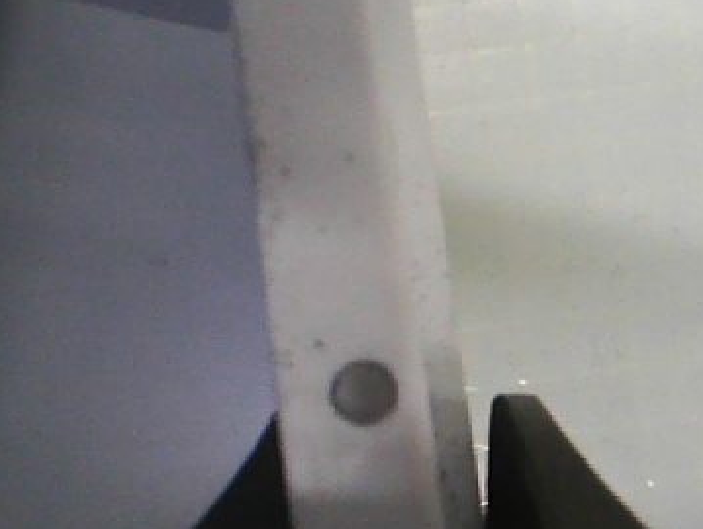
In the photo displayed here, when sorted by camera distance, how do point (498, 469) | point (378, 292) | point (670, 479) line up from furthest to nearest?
point (670, 479) → point (498, 469) → point (378, 292)

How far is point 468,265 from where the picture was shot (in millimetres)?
303

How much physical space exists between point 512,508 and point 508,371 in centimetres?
20.5

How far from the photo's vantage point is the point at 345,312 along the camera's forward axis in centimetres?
8.3

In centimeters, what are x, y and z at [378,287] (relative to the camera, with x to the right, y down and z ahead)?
(0.2, 0.2, 8.3)

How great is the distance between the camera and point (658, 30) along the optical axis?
11.91 inches

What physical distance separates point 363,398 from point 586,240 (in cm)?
22.4

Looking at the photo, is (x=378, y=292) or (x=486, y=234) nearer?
(x=378, y=292)

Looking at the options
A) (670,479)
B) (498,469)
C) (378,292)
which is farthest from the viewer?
(670,479)

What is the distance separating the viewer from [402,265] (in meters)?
0.08

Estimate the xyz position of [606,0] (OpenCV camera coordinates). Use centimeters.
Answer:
(8.2, -8.5, 30.6)

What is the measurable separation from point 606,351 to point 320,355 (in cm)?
22.9

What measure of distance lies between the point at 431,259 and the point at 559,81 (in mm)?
227

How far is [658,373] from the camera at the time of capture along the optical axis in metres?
0.30

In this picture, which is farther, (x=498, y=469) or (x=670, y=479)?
(x=670, y=479)

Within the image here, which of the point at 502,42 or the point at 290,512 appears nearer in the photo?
the point at 290,512

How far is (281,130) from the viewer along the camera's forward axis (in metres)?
0.09

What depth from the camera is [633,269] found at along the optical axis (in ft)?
0.96

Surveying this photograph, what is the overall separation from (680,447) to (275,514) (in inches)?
9.28

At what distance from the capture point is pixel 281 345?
8.4cm

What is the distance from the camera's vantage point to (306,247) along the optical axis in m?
0.08

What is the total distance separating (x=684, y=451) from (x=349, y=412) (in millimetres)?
237

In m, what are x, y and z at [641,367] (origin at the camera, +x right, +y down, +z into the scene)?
(0.090, 0.032, 0.296)
